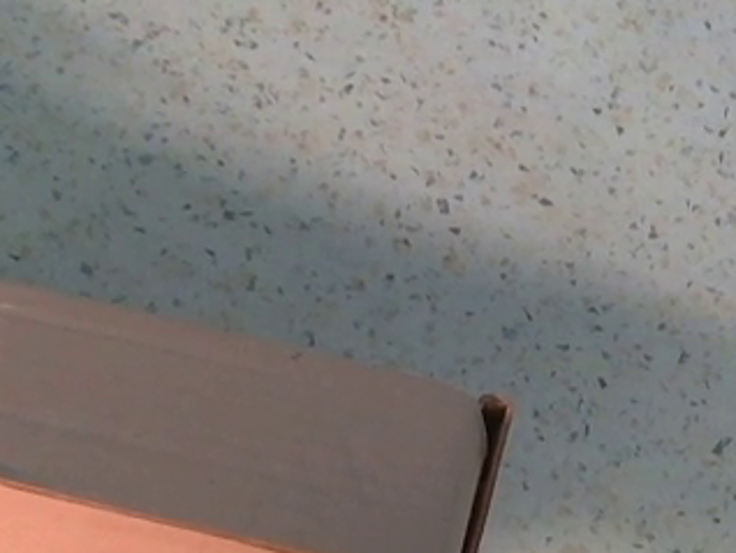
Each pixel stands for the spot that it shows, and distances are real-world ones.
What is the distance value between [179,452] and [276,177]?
143mm

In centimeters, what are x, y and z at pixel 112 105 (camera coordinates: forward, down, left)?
(26.7, -4.8, 7.2)

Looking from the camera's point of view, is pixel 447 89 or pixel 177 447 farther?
pixel 447 89

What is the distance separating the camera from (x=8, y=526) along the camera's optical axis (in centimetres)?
13.0

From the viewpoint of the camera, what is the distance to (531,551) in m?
0.221

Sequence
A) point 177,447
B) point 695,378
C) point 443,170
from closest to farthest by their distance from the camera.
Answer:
1. point 177,447
2. point 695,378
3. point 443,170

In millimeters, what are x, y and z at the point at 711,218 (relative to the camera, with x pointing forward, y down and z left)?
(249, -16, -96)

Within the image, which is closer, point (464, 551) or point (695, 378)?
point (464, 551)

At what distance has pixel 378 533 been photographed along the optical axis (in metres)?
0.120

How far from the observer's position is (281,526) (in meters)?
0.120

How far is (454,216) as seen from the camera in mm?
252

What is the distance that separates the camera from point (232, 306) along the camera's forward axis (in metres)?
0.246

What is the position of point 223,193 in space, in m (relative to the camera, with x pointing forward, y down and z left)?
(0.257, -0.022, 0.039)

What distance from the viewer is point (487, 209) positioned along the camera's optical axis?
9.94 inches

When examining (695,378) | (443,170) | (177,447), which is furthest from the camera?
(443,170)

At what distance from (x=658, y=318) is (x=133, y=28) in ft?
0.560

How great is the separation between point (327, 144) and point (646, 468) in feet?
0.408

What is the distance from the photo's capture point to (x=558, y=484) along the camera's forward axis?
0.227m

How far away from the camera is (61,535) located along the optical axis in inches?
5.09

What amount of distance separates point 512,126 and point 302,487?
0.534 ft

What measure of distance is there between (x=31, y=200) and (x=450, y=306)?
4.68 inches

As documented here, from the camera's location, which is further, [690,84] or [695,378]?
[690,84]

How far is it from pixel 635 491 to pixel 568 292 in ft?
0.183
